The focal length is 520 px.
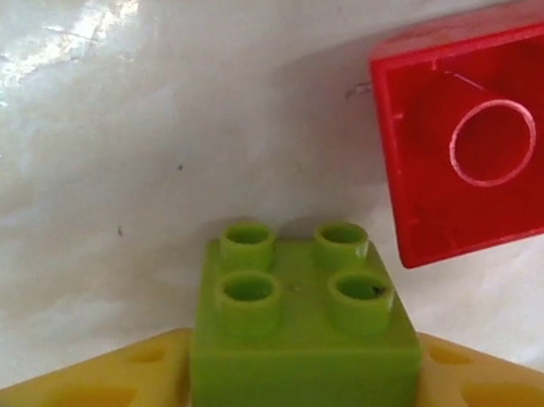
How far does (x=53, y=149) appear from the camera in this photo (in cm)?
8.8

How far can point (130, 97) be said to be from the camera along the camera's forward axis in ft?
0.28

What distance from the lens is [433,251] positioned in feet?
0.25

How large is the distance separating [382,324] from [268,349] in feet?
0.06

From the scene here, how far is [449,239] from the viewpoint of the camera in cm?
7.7

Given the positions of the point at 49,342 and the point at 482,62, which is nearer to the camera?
the point at 482,62

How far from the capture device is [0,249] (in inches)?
3.71

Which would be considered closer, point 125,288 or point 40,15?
point 40,15

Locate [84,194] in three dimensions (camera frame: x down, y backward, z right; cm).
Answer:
(-0.2, -9.1, -3.2)

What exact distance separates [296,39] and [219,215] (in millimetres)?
34

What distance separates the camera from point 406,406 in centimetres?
7.8

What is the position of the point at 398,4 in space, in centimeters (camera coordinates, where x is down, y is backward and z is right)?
(-3.3, -8.3, 2.1)

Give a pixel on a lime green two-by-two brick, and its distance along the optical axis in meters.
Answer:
[301,334], 0.077 meters

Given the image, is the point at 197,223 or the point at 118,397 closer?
the point at 118,397

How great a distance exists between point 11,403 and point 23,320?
1.38 inches

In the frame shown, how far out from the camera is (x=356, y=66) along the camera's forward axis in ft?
0.28

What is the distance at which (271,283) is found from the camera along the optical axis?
81mm

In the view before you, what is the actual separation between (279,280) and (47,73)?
0.05 metres
